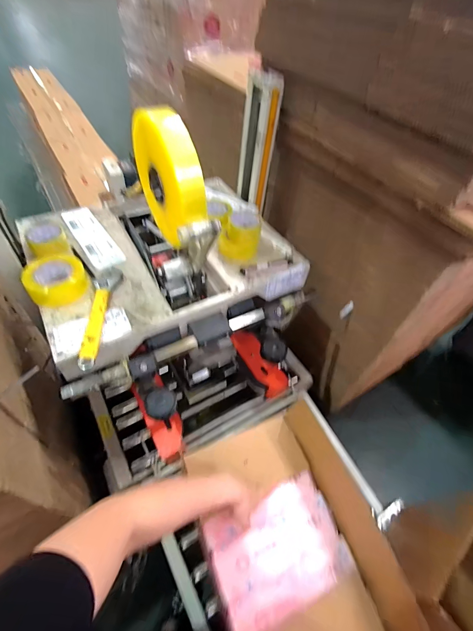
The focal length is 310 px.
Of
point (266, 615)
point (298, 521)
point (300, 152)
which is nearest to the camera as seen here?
point (266, 615)

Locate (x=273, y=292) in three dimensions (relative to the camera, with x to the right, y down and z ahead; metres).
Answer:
(0.106, -0.064, 0.866)

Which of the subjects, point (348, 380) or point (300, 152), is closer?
point (300, 152)

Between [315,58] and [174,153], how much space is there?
499 millimetres

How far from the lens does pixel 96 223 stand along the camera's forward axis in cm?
90.3

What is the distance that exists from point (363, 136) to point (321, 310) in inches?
23.28

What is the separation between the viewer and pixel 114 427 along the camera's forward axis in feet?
3.064

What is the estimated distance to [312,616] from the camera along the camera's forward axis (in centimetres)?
54.3

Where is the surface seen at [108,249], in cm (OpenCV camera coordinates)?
(-35.2, -18.2, 83.9)

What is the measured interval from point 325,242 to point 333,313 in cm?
25.4

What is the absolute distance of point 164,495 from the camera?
414mm

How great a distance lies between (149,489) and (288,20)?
3.450ft

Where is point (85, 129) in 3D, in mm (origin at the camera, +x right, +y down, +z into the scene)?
(-835, -1024, 1682)

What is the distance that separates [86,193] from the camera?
1.297m

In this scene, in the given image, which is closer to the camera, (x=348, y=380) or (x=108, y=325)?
(x=108, y=325)

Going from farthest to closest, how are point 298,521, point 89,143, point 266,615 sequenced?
point 89,143 > point 298,521 > point 266,615

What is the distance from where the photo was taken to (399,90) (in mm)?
605

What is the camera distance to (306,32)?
73.2 cm

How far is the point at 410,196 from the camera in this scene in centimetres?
67.0

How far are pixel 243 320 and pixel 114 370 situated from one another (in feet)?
1.079

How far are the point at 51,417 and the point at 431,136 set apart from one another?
1226 mm

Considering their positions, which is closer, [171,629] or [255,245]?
[255,245]

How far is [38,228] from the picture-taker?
0.829 metres
